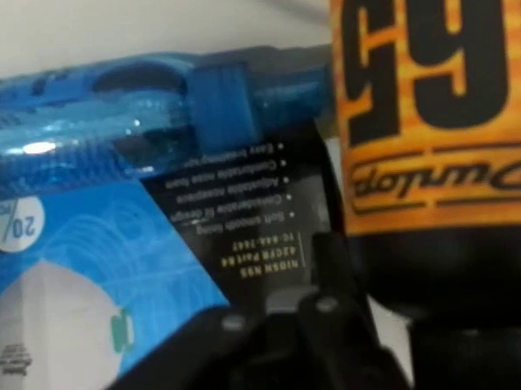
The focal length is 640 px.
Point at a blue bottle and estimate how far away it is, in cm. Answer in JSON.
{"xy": [65, 128], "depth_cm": 16.2}
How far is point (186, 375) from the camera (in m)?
0.103
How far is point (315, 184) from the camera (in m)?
0.196
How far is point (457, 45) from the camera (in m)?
0.108
